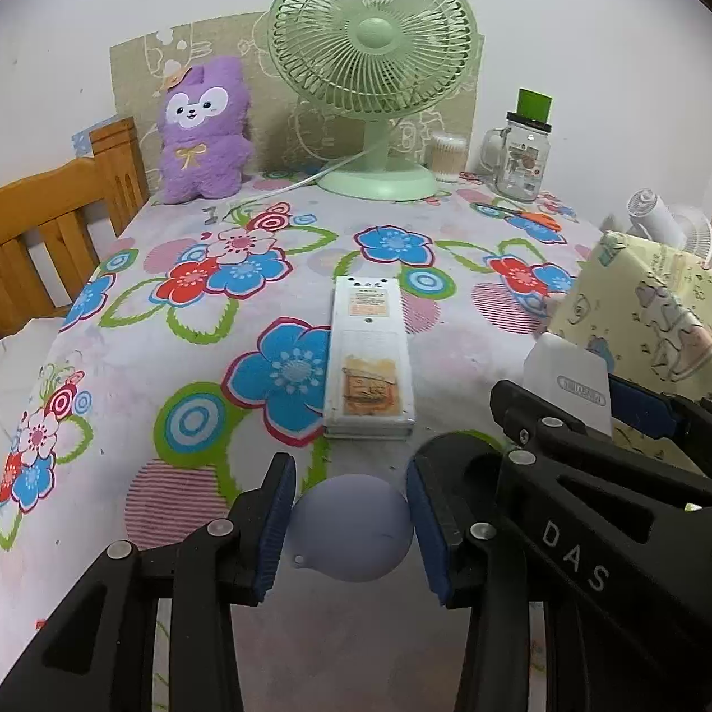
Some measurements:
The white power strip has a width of 43 millimetres.
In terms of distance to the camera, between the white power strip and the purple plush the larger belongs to the purple plush.
